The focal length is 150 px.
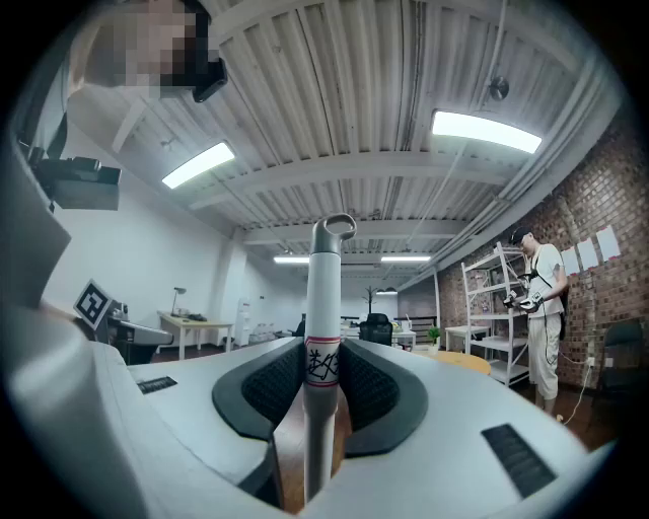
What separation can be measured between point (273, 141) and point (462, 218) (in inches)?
216.02

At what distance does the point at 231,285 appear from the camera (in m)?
5.045

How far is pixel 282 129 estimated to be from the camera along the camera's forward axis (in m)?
2.061

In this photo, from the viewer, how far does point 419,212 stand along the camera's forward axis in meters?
3.827

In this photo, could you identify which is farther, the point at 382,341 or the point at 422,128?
the point at 382,341

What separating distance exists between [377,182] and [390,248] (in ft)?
12.710

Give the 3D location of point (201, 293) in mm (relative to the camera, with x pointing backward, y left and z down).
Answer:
(-4160, 3959, 1128)

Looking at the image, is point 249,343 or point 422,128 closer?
point 422,128

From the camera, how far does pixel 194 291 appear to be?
12.812ft

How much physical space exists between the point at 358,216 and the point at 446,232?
273.9 cm

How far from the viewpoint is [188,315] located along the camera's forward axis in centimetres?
297.7

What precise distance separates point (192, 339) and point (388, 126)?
7040 mm

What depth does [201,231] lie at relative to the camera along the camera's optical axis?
13.410 feet

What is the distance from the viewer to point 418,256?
478.0 centimetres

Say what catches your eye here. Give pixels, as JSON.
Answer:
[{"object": "broom", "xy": [323, 305]}]

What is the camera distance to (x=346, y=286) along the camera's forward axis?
9404 millimetres

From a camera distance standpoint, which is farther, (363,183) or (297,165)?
(363,183)

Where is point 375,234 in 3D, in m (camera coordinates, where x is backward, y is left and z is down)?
(-4.303, -1.519, -0.701)
